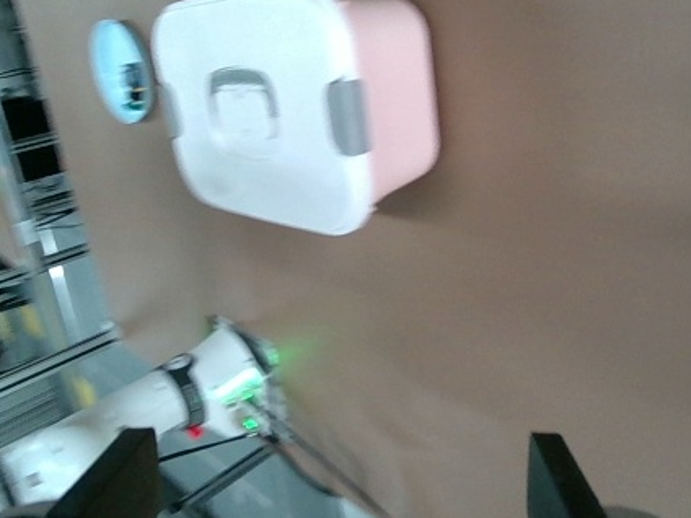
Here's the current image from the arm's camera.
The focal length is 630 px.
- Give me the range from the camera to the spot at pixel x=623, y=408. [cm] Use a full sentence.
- Along the camera's viewing axis, the spot at pixel x=623, y=408 is 62.4 cm out.
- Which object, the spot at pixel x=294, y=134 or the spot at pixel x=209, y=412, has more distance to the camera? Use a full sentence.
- Of the two, the spot at pixel x=294, y=134 and the spot at pixel x=209, y=412, the farther is the spot at pixel x=209, y=412.
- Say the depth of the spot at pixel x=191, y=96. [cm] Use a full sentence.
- The camera depth at the spot at pixel x=191, y=96 is 72.6 cm.
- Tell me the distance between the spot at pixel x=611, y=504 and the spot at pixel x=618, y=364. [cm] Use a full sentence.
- A string stretched from the spot at pixel x=611, y=504 to the spot at pixel x=618, y=364 would measure 17.7 cm.
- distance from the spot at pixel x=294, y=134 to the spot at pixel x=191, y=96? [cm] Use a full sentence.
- A straight line from the spot at pixel x=294, y=134 to the spot at pixel x=191, y=96 would be 18.8 cm long.
